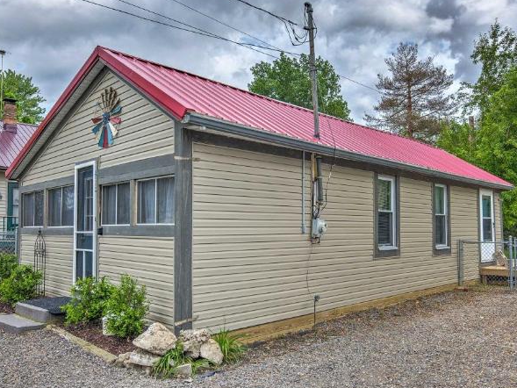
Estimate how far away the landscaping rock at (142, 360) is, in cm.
510.2
